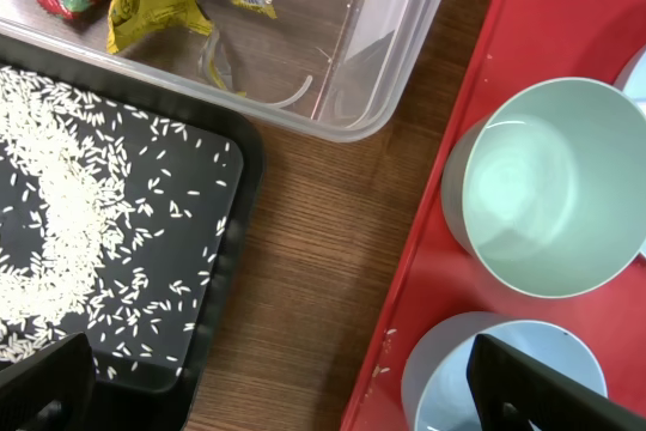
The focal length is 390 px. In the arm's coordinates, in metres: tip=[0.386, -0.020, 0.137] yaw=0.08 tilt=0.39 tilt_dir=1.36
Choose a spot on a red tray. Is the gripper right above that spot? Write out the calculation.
Red tray: at (548, 37)
Going straight down, the gripper lands at: (255, 251)
Error right in the picture ≈ 0.185 m
Error up in the picture ≈ 0.138 m
Picture right, in the arm's axes = (cos(yaw), sin(yaw)) = (cos(0.08), sin(0.08)) = (0.997, 0.080)
Picture up, in the arm's axes = (-sin(yaw), cos(yaw)) = (-0.080, 0.997)
Move = error right * picture right + error up * picture up = 0.185 * (0.997, 0.080) + 0.138 * (-0.080, 0.997) = (0.173, 0.152) m
New position = tip + move = (0.386, -0.020) + (0.173, 0.152) = (0.559, 0.132) m
Length of the move = sqrt(0.173^2 + 0.152^2) = 0.230 m
Lined up (within 0.02 m)? 0.230 >= 0.02, so no
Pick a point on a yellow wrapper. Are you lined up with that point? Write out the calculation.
Yellow wrapper: at (130, 28)
Going straight down, the gripper lands at: (255, 251)
Error right in the picture ≈ -0.061 m
Error up in the picture ≈ 0.113 m
Picture right, in the arm's axes = (cos(yaw), sin(yaw)) = (cos(0.08), sin(0.08)) = (0.997, 0.080)
Picture up, in the arm's axes = (-sin(yaw), cos(yaw)) = (-0.080, 0.997)
Move = error right * picture right + error up * picture up = -0.061 * (0.997, 0.080) + 0.113 * (-0.080, 0.997) = (-0.070, 0.108) m
New position = tip + move = (0.386, -0.020) + (-0.070, 0.108) = (0.316, 0.088) m
Length of the move = sqrt((-0.070)^2 + 0.108^2) = 0.129 m
Lined up (within 0.02 m)? 0.129 >= 0.02, so no
